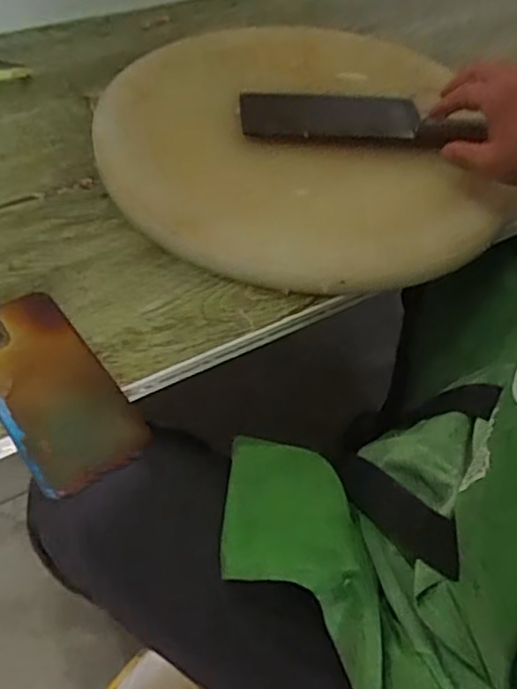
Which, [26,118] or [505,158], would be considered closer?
[505,158]

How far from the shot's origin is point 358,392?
1.064m

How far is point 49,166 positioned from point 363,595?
47.8cm

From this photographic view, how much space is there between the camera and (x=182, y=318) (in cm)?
51.3

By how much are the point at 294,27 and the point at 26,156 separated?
1.187ft

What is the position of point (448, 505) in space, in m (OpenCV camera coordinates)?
(0.126, 0.107, 0.431)

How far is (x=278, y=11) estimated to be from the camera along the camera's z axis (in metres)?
0.819

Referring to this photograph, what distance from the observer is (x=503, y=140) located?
0.549 m

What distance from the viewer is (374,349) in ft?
3.477

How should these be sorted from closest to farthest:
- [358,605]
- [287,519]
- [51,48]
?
[358,605] → [287,519] → [51,48]

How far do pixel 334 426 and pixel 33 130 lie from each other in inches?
24.84

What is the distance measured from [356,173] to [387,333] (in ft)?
1.646

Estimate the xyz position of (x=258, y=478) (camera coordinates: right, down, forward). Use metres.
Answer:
(0.000, 0.100, 0.485)

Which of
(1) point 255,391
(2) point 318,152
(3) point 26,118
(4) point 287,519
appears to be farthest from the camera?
(1) point 255,391

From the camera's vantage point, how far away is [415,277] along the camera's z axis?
54.8 centimetres

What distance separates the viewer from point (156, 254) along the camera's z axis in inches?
21.86

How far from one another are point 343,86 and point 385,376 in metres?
0.511

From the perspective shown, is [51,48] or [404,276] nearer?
[404,276]

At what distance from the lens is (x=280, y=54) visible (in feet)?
2.459

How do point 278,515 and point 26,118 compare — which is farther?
point 26,118

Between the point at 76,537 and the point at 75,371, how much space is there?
0.384ft

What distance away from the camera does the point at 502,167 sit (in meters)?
0.556

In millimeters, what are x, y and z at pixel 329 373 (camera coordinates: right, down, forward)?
(112, 46, 1037)
